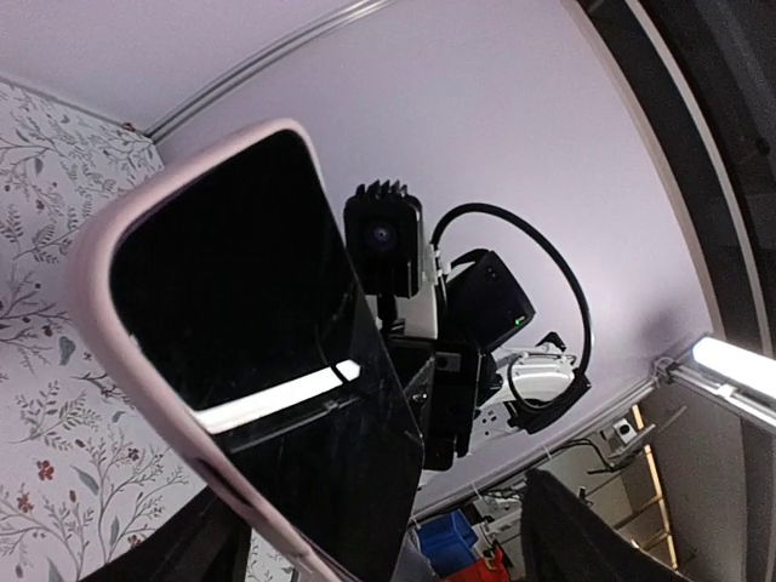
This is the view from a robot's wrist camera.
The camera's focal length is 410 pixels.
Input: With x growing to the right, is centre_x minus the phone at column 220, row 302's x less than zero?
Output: No.
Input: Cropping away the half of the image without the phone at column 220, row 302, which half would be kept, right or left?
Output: Left.
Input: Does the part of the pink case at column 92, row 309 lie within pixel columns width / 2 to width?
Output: No.
